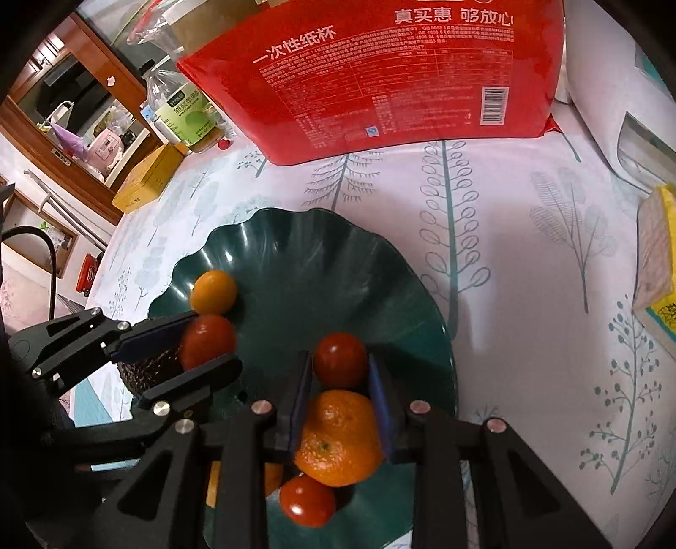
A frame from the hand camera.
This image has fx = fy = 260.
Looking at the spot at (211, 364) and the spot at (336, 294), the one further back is the spot at (336, 294).
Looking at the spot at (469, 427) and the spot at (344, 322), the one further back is the spot at (344, 322).
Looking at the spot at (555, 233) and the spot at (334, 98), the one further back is the spot at (334, 98).
